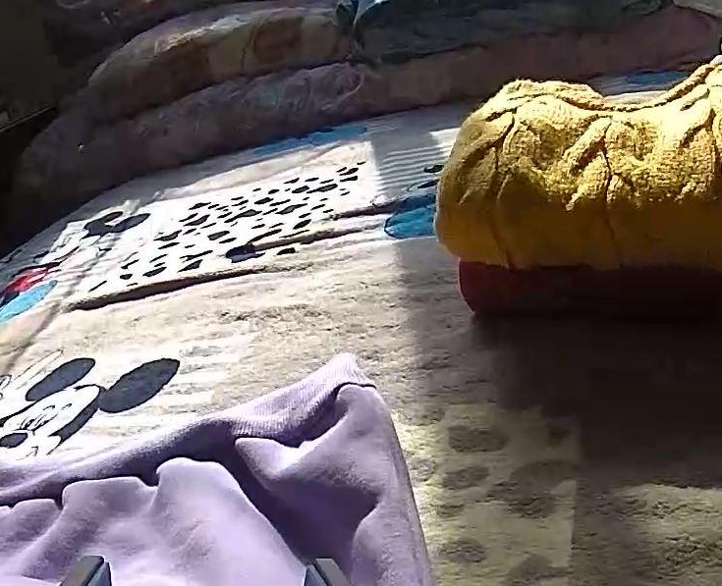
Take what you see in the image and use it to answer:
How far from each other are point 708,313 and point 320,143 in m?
0.822

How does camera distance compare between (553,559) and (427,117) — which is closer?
(553,559)

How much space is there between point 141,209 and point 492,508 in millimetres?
911

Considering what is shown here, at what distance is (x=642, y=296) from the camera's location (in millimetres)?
378

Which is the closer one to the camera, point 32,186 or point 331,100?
point 331,100

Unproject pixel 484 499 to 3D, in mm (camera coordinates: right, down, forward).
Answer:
(55, 86, 304)

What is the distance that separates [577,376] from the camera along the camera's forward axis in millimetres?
367

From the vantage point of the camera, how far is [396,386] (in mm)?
403

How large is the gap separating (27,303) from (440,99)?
2.330 feet

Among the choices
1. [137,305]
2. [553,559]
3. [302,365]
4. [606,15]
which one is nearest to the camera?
[553,559]

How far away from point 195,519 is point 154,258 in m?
0.558

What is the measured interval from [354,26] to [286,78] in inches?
6.25

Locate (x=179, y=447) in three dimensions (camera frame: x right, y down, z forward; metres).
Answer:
(-0.093, 0.079, 0.362)

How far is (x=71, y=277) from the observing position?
854 mm

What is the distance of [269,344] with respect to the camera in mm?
492

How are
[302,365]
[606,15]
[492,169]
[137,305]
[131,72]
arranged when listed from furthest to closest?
[131,72] → [606,15] → [137,305] → [302,365] → [492,169]

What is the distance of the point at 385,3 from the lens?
1.188 m

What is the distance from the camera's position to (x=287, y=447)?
346 millimetres

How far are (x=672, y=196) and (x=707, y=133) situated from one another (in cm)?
4.6

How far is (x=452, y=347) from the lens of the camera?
42.6 centimetres

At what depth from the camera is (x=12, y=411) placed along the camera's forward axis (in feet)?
1.715

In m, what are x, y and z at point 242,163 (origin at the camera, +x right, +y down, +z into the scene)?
(-0.185, -0.210, 1.159)

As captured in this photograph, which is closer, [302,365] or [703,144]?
[703,144]
